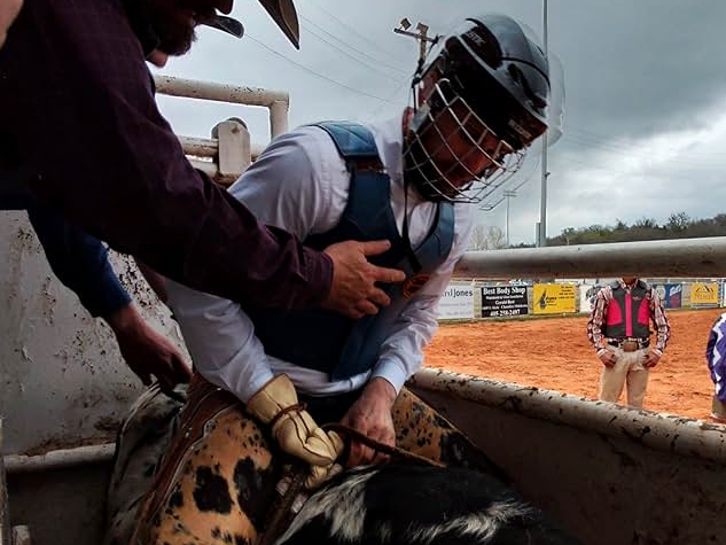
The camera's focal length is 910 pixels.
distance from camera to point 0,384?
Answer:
About 2.27 meters.
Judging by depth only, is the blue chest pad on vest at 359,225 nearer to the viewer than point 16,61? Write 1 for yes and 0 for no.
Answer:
0
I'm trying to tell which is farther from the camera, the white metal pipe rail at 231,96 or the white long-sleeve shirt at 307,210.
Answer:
The white metal pipe rail.
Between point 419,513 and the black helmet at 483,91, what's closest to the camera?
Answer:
Point 419,513.
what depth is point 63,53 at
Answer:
About 1.11 meters.
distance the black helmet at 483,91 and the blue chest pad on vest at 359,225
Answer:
About 0.32 meters.
